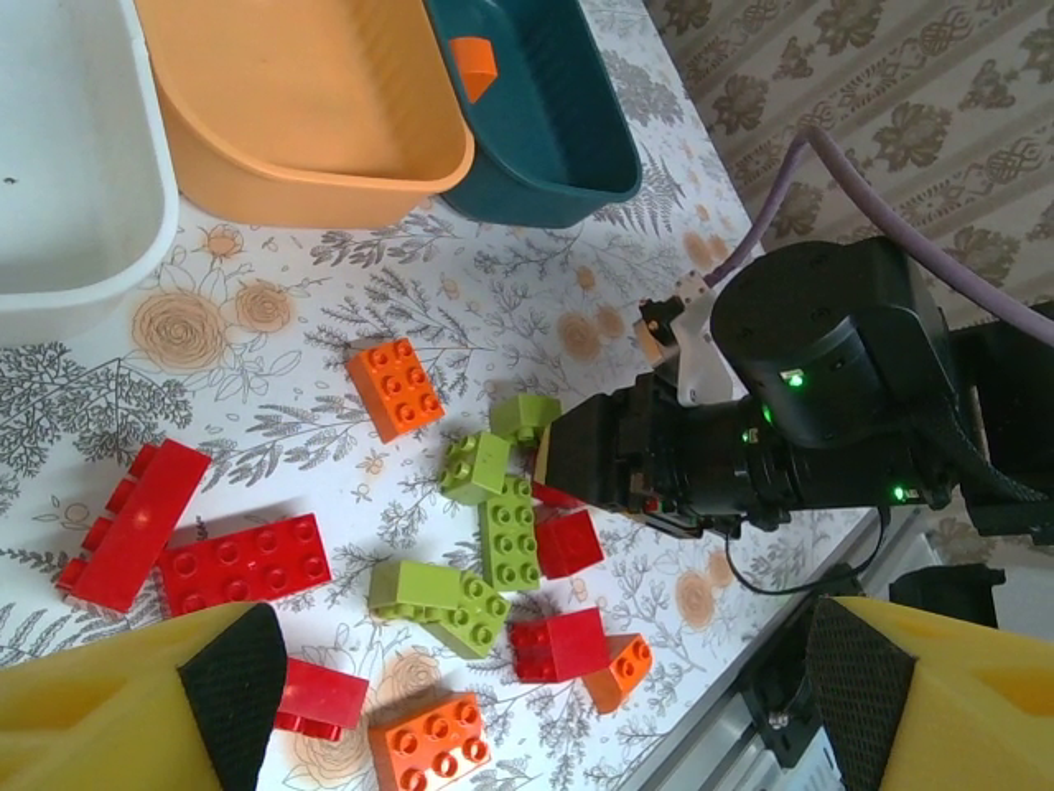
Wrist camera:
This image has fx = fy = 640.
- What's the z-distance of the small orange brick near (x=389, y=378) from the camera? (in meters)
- 0.329 m
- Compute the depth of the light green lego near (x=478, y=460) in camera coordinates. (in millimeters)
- 334 mm
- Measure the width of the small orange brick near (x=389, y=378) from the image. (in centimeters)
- 3.4 cm
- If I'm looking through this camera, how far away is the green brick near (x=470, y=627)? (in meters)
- 0.314 m
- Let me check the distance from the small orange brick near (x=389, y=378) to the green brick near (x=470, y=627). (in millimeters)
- 130 mm
